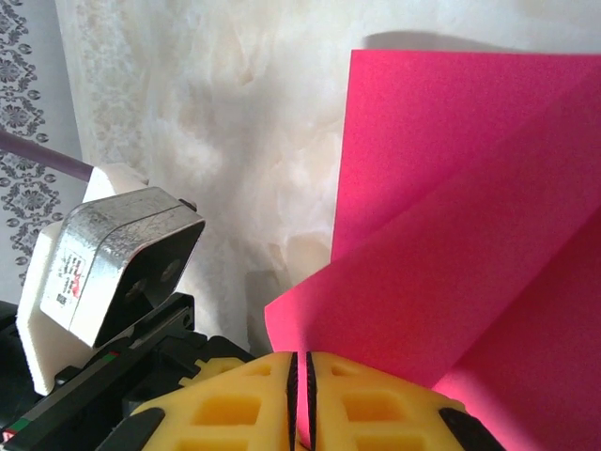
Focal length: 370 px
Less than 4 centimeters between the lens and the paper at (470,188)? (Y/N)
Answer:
N.
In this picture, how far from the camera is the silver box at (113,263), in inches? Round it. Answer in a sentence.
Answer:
The silver box at (113,263) sits 4 inches from the camera.
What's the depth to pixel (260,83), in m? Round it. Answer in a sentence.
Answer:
From where the picture was taken, pixel (260,83) is about 0.14 meters away.
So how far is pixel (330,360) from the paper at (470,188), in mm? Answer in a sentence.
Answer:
distance from pixel (330,360) to the paper at (470,188) is roughly 47 millimeters
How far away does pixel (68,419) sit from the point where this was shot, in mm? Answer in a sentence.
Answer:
Pixel (68,419) is at a depth of 111 millimeters.
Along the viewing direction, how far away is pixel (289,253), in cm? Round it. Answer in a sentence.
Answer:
Relative to the camera, pixel (289,253) sits at a depth of 14 centimeters.
